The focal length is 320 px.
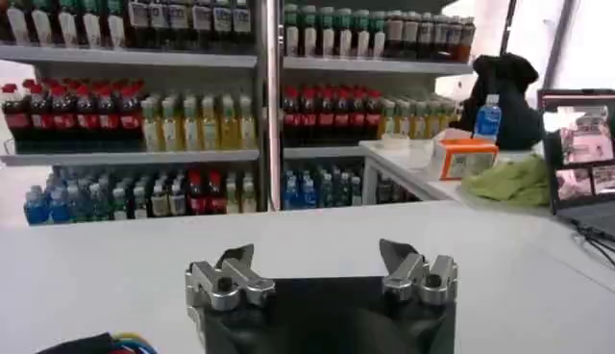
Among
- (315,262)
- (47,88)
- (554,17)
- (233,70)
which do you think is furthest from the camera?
(554,17)

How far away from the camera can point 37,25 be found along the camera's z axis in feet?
3.430

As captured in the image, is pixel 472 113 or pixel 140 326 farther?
pixel 472 113

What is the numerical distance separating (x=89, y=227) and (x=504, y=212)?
2.477 ft

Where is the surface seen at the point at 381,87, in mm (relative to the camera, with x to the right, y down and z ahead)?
(376, -510, 1696)

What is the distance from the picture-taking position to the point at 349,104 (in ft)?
4.464

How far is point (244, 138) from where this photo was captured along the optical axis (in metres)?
1.283

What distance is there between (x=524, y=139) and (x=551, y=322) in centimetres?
100.3

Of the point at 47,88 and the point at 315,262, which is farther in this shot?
the point at 47,88

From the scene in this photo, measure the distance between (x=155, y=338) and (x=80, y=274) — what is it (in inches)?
6.65

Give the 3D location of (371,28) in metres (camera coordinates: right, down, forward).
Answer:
(0.247, -0.634, 1.303)

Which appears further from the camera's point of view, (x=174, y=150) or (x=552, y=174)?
(x=174, y=150)

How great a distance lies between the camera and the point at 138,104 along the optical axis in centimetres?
118.8

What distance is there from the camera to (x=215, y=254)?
1.490 ft

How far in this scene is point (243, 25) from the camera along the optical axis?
119.7 centimetres

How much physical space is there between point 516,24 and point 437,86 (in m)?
0.869

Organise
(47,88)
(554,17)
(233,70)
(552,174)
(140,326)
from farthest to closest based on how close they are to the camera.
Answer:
(554,17)
(233,70)
(47,88)
(552,174)
(140,326)

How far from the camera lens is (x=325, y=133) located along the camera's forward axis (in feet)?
4.531

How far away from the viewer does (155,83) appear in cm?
144.0

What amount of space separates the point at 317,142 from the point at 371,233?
88.7 centimetres

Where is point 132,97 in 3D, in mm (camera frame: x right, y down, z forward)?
(-667, -316, 1173)

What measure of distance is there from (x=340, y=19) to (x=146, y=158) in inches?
36.49

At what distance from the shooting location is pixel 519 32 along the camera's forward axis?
6.891 feet
